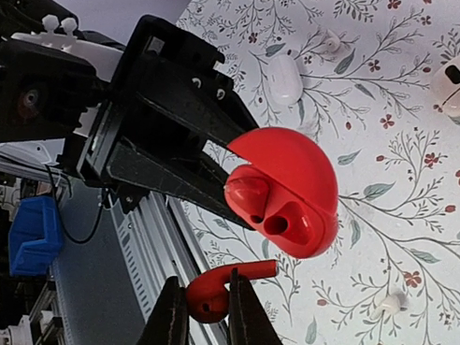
- To grab the red charging case at column 289, row 160, do I steer left or right?
- right
- What is the separation between the fingertips and the red earbud at column 208, row 296?
- 1.0 centimeters
- How far ahead, along the approach direction, is the red charging case at column 289, row 160 from the gripper fingers?
- 2.2 centimeters
